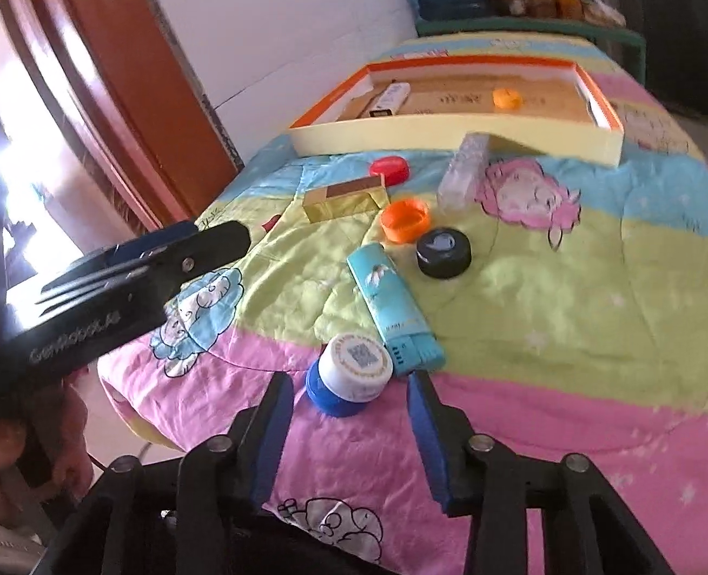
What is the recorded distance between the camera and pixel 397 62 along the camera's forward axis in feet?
1.28

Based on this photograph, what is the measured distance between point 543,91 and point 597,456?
1.215 feet

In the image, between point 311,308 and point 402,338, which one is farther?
point 311,308

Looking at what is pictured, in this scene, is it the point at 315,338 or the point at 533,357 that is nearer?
the point at 533,357

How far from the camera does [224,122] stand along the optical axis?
1.055 ft

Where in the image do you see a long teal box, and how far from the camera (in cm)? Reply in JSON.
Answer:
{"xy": [394, 306], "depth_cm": 15.6}

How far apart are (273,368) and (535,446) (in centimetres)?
13.1

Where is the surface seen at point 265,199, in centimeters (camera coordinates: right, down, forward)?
(-7.8, -7.9, 28.0)

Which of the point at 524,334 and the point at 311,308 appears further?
the point at 311,308

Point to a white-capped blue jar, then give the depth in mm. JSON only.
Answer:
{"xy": [350, 373], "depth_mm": 129}

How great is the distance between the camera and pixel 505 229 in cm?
18.1

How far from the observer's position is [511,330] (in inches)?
5.53

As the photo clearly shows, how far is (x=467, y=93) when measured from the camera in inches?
12.32

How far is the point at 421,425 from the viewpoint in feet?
0.31

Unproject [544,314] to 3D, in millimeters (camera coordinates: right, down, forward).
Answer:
(91, 13, 140)

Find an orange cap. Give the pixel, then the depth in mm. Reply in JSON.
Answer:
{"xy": [405, 219], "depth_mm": 204}

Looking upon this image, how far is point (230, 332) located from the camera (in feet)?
0.63

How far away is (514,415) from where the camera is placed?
0.12 m

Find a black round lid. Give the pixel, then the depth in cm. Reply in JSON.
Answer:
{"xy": [445, 253], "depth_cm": 16.6}

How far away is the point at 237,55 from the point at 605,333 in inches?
17.26

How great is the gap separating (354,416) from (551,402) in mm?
85
